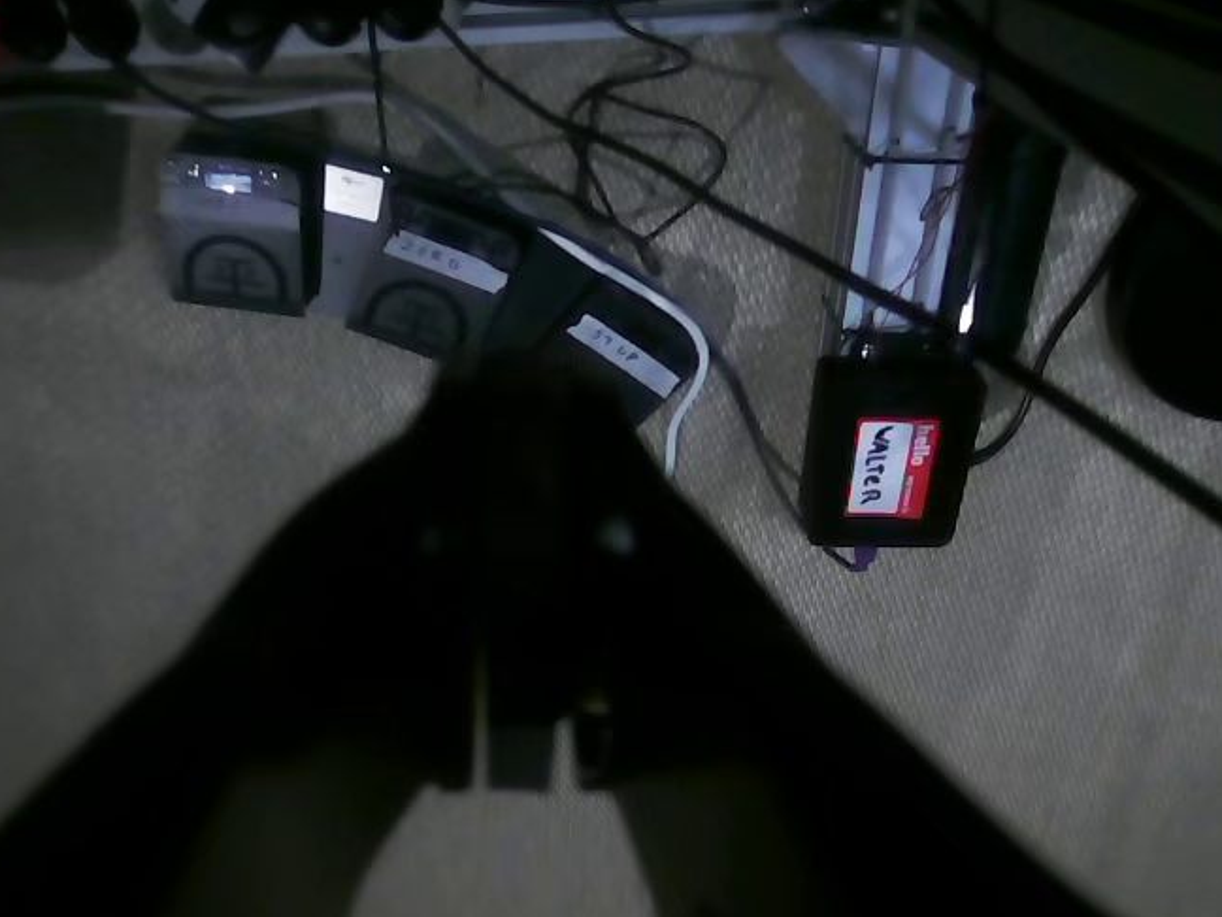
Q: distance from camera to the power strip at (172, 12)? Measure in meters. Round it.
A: Roughly 0.53 m from the viewpoint.
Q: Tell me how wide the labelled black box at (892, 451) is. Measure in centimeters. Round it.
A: 10 cm
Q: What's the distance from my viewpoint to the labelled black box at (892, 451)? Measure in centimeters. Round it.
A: Roughly 67 cm from the viewpoint.
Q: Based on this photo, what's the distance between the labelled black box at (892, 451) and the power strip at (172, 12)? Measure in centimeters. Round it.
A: It's about 50 cm.
